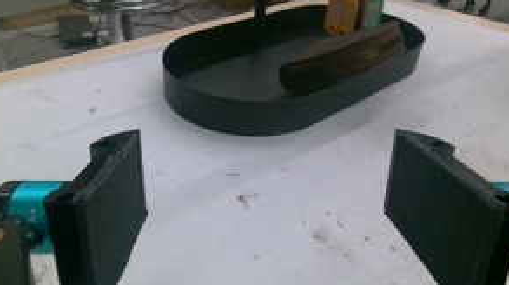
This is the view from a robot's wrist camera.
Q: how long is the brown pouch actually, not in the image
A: 11.3 centimetres.
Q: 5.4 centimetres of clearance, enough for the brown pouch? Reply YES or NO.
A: YES
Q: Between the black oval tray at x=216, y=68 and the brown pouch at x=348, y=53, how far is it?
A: Around 12.8 centimetres.
